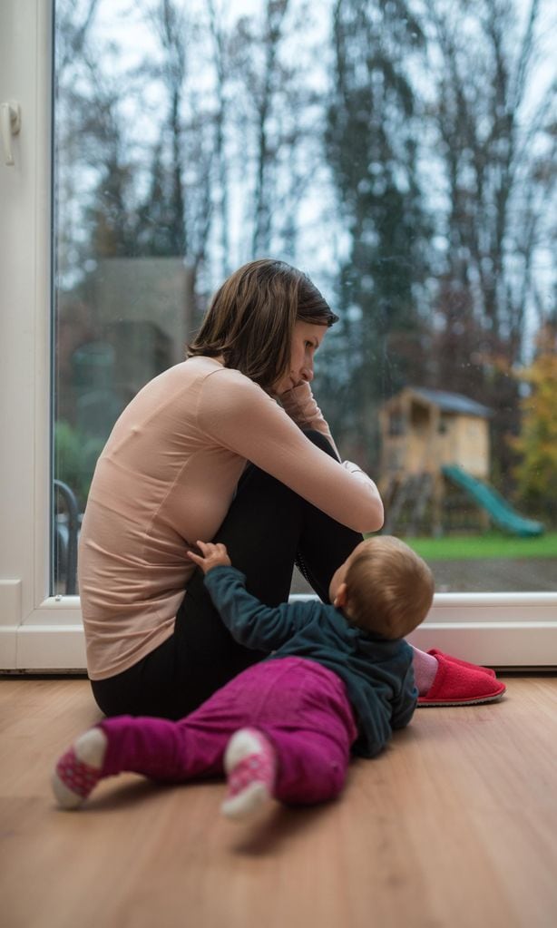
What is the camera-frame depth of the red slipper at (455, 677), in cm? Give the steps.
Opposite edges: (419, 692), (505, 689)
Physical span across the line of sight ≈ 16.3 cm
Span in pixels = √((505 − 419)² + (692 − 689)²) = 86 px
Focal length ≈ 840 px
Depth = focal length × physical span ÷ span in pixels = 840 × 16.3 ÷ 86 = 159.2 cm
